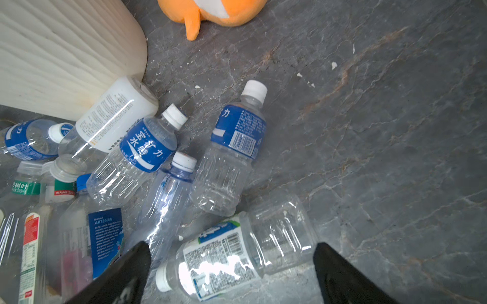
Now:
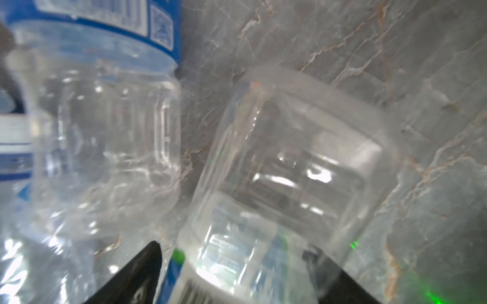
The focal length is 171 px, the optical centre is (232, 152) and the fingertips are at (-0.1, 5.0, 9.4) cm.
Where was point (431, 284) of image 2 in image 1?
out of view
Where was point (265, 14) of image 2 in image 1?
[293, 149]
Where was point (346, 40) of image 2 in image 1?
[326, 173]
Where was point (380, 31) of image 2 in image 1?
[342, 174]
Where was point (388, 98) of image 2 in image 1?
[341, 205]
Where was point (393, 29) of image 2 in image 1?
[348, 176]
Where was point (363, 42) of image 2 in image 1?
[333, 176]
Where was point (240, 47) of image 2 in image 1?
[279, 158]
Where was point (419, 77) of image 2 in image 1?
[357, 201]
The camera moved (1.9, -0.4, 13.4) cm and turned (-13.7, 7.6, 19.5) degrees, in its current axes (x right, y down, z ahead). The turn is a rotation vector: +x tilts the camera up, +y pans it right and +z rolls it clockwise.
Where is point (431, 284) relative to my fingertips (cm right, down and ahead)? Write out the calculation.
Match in image 1: out of view, so can't triangulate
Depth by eye ≈ 11.7 cm
Right of the camera ≈ 13.7 cm
Down from the camera ≈ 8.4 cm
Offset = (right, down, depth) − fingertips = (13.7, 8.4, 11.7) − (-0.1, 5.0, 9.4) = (13.8, 3.4, 2.3) cm
Between the fingers? no
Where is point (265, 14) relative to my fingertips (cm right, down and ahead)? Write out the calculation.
Match in image 1: (293, 149)
Lens distortion: small, but non-square pixels can throw off triangulation
Depth by eye ≈ 10.3 cm
Right of the camera ≈ 2.0 cm
Down from the camera ≈ -7.8 cm
Offset = (right, down, depth) − fingertips = (2.0, -7.8, 10.3) − (-0.1, 5.0, 9.4) = (2.1, -12.8, 0.9) cm
Between the fingers? no
